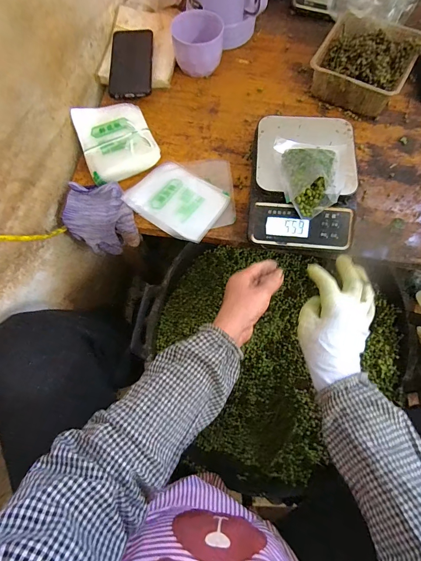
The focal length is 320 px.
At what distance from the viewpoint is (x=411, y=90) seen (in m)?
0.582

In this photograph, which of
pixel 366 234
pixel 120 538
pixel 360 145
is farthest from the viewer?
pixel 360 145

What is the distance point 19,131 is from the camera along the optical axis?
0.419 meters

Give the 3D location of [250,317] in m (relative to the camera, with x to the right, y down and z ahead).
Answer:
(0.047, 0.043, 0.375)

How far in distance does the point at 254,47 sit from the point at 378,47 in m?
0.241

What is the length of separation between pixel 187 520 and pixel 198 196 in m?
0.427

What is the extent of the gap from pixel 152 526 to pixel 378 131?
0.672 metres

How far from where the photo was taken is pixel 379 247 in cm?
47.5

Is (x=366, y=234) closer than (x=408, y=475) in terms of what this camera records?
No

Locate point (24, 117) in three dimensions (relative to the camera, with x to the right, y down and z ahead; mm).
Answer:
(-248, -218, 429)

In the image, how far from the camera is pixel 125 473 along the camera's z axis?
287 millimetres

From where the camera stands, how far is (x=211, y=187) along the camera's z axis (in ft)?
1.667

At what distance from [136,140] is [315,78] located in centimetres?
33.1

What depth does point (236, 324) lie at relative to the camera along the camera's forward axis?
1.195ft

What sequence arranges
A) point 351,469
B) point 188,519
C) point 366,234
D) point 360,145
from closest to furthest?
1. point 351,469
2. point 188,519
3. point 366,234
4. point 360,145

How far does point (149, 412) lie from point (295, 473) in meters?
0.328

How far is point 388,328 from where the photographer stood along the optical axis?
549 mm

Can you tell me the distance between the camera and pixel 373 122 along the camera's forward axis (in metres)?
0.567

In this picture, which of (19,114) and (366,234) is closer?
(19,114)

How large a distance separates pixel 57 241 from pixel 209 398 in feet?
1.242

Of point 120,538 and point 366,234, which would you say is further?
point 366,234

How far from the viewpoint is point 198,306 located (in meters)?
0.596

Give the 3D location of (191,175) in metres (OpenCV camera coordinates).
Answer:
(-0.031, -0.172, 0.528)
